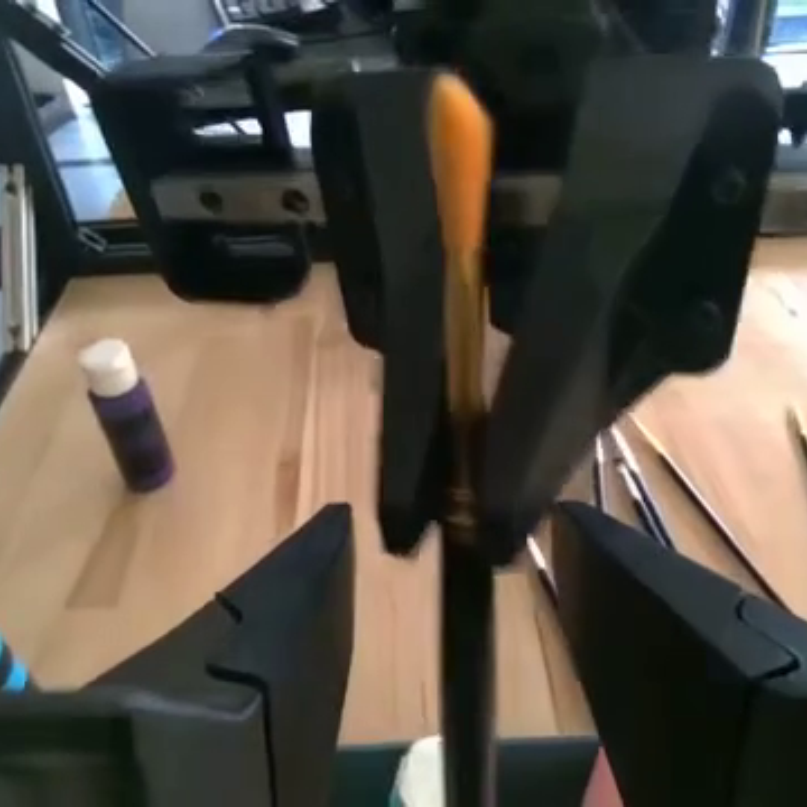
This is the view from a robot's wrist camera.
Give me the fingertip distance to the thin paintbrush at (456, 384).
Roughly 24 millimetres

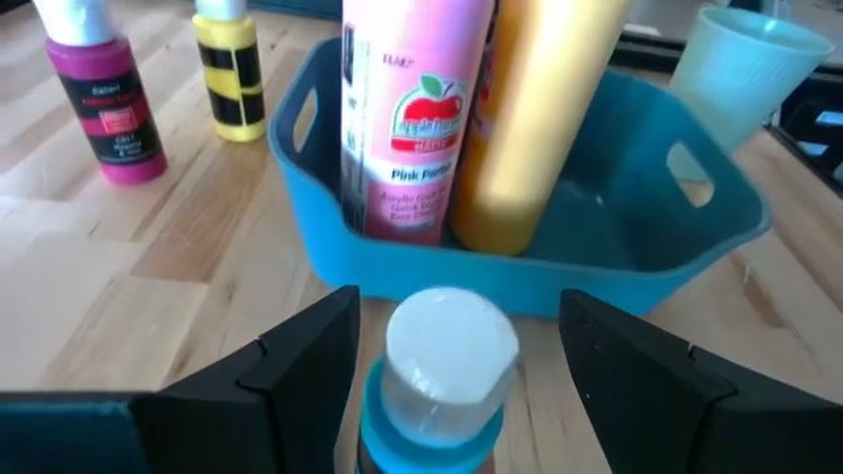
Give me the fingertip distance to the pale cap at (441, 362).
Roughly 32 millimetres

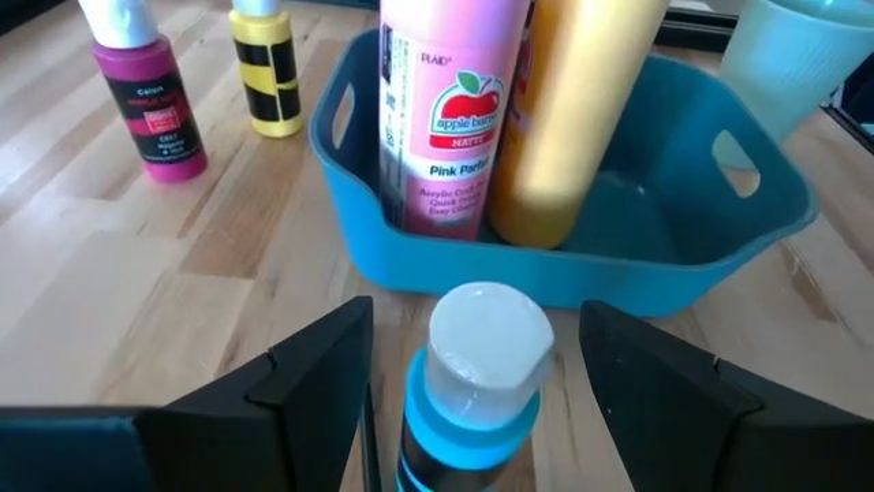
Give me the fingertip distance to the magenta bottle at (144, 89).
Roughly 214 millimetres

